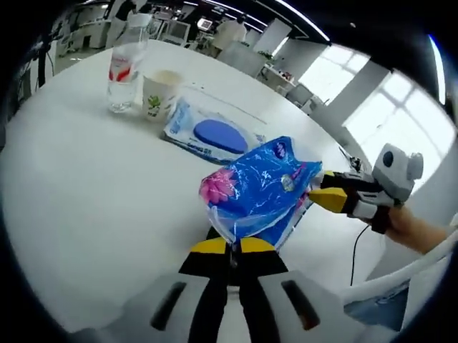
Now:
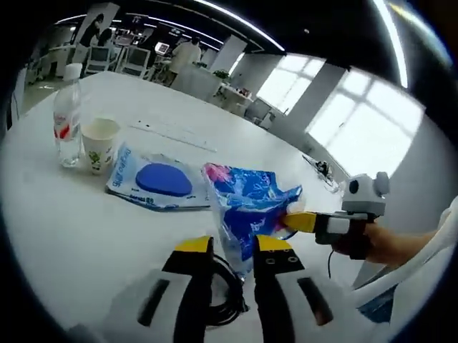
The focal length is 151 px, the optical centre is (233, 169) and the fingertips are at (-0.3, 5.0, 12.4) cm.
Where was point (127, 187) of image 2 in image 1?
[184, 136]
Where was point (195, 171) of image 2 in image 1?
[249, 134]
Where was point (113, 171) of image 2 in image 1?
[171, 120]
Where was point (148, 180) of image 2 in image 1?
[206, 133]
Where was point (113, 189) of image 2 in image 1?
[170, 136]
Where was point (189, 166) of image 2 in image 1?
[244, 129]
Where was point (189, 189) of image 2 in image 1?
[245, 147]
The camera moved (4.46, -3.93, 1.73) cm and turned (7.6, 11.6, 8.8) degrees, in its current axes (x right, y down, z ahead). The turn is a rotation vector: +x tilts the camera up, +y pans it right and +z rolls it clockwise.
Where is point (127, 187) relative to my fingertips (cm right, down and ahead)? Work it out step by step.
Match in image 1: (184, 136)
Lens distortion: too large to triangulate
Estimated depth ≈ 20.9 cm
Right of the camera ≈ -18.1 cm
Down from the camera ≈ 3.0 cm
From the fingertips = (right, down, depth) − fingertips = (-18.1, 3.0, 20.9) − (-0.3, 5.0, 12.4) = (-17.8, -2.0, 8.5) cm
Would the fingertips close on that exact spot? no
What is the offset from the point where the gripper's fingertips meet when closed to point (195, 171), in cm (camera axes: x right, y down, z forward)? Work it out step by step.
Match in image 1: (249, 134)
Lens distortion: too large to triangulate
Estimated depth ≈ 32.9 cm
Right of the camera ≈ -8.6 cm
Down from the camera ≈ 0.4 cm
From the fingertips = (right, down, depth) − fingertips = (-8.6, 0.4, 32.9) − (-0.3, 5.0, 12.4) = (-8.3, -4.6, 20.5) cm
Would the fingertips close on that exact spot? no
